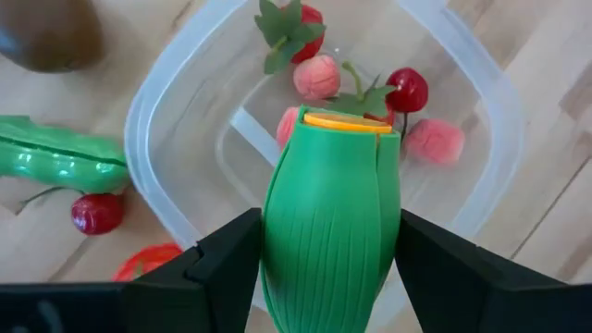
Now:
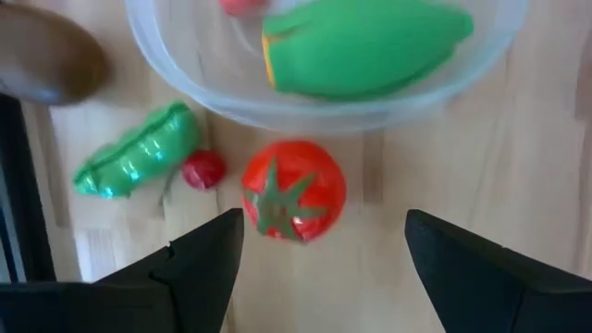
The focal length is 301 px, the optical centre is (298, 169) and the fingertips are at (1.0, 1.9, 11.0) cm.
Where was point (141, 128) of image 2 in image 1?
[73, 146]
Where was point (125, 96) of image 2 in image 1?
[89, 92]
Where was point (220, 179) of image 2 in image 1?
[106, 231]
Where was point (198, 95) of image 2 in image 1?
[146, 178]
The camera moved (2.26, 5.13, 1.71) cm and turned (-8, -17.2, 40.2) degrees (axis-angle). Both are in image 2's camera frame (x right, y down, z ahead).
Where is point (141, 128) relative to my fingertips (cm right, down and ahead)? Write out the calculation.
In image 1: (73, 146)
Lens distortion: small
With the camera's turn undone = (73, 146) rotated by (8, 17.2, -40.2) degrees = (205, 213)
Shift in y = 213 - 128 = 85 px
Pixels from centre = 213 - 169 = 44 px
Depth = (focal length × move down - pixels from centre × move ahead) / shift = (301 × 5.13 - 44 × 1.71) / 85 = (1544.13 - 75.24) / 85 = 1468.89 / 85 = 17.3 cm
Right of the camera = (x - centre x) × depth / focal length = (141 - 298) × 17.3 / 301 = -9.0 cm
Down from the camera = (y - centre y) × depth / focal length = (128 - 169) × 17.3 / 301 = -2.4 cm
From the fingertips = (right, down, depth) - fingertips = (-9.0, -2.4, 17.3) - (1.0, 1.9, 11.0) = (-10.0, -4.3, 6.3) cm
Between the fingers? no
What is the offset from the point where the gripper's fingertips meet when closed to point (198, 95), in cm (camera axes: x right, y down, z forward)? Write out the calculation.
In image 1: (146, 178)
Lens distortion: small
With the camera's turn undone = (146, 178) rotated by (8, 17.2, -40.2) degrees = (265, 198)
Shift in y = 198 - 95 = 103 px
Pixels from centre = 198 - 169 = 29 px
Depth = (focal length × move down - pixels from centre × move ahead) / shift = (301 × 5.13 - 29 × 1.71) / 103 = (1544.13 - 49.59) / 103 = 1494.54 / 103 = 14.5 cm
Right of the camera = (x - centre x) × depth / focal length = (198 - 298) × 14.5 / 301 = -4.8 cm
Down from the camera = (y - centre y) × depth / focal length = (95 - 169) × 14.5 / 301 = -3.6 cm
From the fingertips = (right, down, depth) - fingertips = (-4.8, -3.6, 14.5) - (1.0, 1.9, 11.0) = (-5.8, -5.5, 3.5) cm
Between the fingers? no
